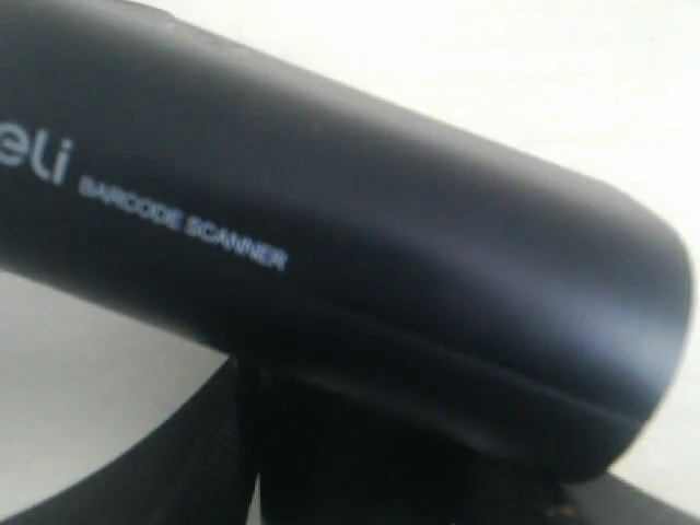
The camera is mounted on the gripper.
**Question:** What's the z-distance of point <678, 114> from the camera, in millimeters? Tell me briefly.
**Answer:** Seen from the camera, point <678, 114> lies at a depth of 112 mm.

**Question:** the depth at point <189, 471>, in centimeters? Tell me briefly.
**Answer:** The distance between the lens and point <189, 471> is 6.7 cm.

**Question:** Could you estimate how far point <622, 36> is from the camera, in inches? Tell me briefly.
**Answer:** Point <622, 36> sits 4.4 in from the camera.

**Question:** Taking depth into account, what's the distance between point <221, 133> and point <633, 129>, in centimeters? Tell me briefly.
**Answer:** Taking depth into account, point <221, 133> and point <633, 129> are 9.0 cm apart.

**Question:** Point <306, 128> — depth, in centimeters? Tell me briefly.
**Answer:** The distance between the lens and point <306, 128> is 6.8 cm.

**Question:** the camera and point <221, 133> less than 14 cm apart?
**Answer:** Yes.

